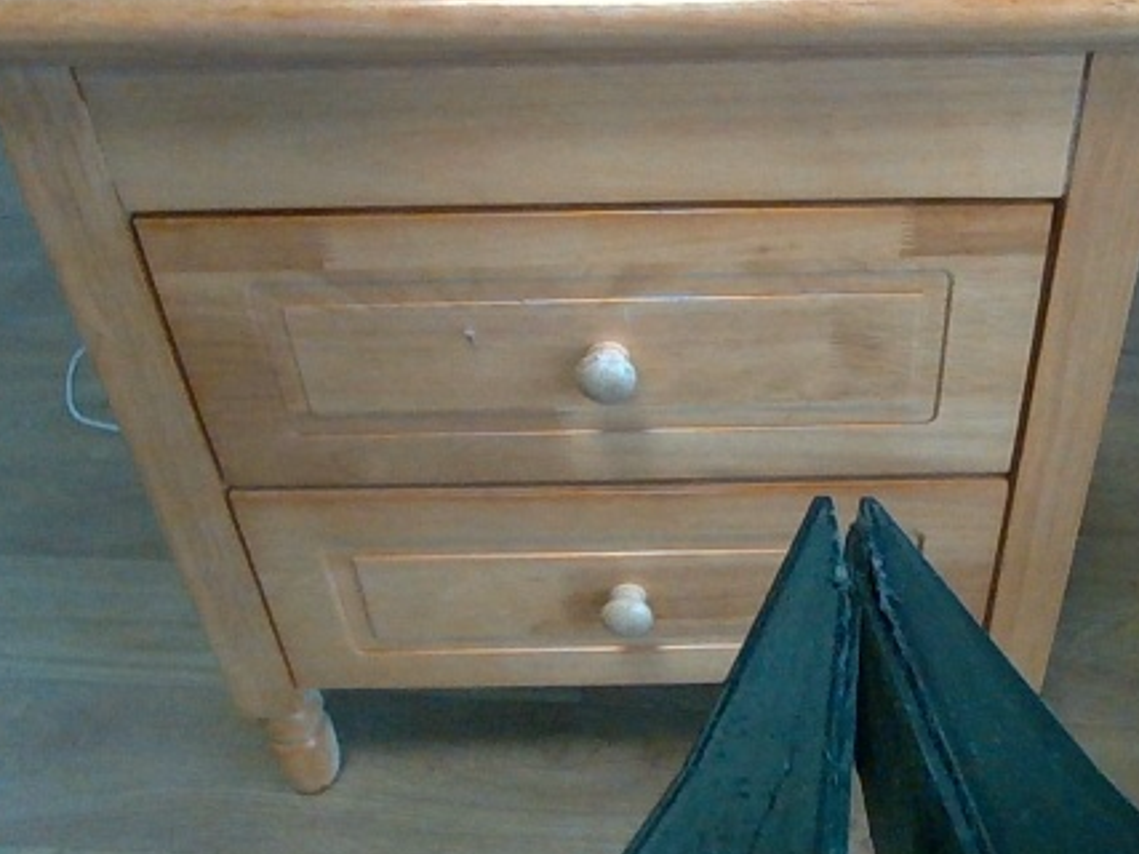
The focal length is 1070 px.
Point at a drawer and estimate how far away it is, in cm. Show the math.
Location: (812, 340)
Edges: (179, 353), (1030, 338)
Span in the image = √((1030 - 179)² + (353 - 338)²) = 851 px
Actual span ≈ 36.5 cm
Distance = focal length × actual span / span in the image = 1070 × 36.5 / 851 = 45.9 cm
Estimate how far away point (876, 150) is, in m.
0.407
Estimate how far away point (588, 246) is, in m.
0.429
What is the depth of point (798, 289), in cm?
44.2
